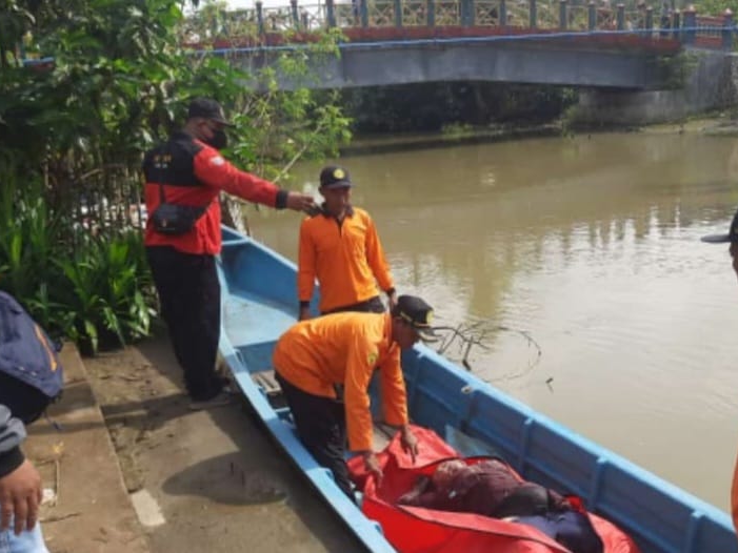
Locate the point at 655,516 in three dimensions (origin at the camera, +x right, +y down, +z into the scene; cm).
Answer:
(112, 94, 324)

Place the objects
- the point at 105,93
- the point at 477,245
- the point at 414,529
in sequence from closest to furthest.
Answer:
1. the point at 414,529
2. the point at 105,93
3. the point at 477,245

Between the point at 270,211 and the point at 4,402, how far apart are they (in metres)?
12.8

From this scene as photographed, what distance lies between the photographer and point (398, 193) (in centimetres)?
1612

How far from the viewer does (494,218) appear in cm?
1296

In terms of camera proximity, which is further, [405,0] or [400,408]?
[405,0]

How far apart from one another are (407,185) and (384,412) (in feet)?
44.8

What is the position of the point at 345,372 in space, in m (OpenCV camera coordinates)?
(-0.10, 0.42, 3.63)

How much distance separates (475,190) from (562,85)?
9.60 metres

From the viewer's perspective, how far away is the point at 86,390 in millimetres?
4540

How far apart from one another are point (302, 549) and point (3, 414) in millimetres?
1883

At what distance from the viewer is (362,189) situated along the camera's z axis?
17129 mm

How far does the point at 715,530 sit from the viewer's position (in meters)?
2.94

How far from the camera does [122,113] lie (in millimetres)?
5887

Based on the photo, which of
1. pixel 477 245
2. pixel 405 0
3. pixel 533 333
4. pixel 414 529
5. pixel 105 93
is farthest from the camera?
pixel 405 0

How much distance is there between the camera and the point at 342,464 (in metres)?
3.86

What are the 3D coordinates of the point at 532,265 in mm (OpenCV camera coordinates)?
(1921, -130, 9745)

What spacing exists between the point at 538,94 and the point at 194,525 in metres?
30.2

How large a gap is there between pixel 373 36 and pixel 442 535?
1839 centimetres

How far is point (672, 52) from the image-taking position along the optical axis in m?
24.8

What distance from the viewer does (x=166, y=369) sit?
523cm

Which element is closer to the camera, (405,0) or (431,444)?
(431,444)

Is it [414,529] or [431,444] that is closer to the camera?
[414,529]
